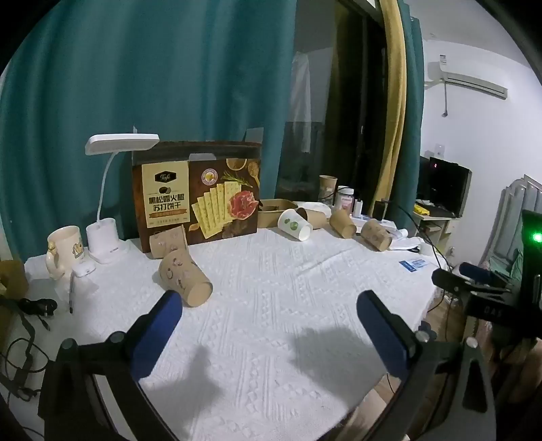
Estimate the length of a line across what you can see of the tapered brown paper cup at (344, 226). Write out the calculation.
Actual size ≈ 9.5 cm
Edges: (334, 212), (352, 236)
Size in the image = sqrt((352 - 334)^2 + (236 - 212)^2) = 30 px
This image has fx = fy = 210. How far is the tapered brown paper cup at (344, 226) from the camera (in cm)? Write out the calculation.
Depth = focal length * actual size / size in the image = 210 * 9.5 / 30 = 66.5 cm
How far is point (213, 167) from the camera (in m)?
0.471
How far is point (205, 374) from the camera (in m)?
0.211
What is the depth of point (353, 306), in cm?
35.1
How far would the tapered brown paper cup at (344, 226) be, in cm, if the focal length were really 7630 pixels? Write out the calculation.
Depth = focal length * actual size / size in the image = 7630 * 9.5 / 30 = 2416.2 cm
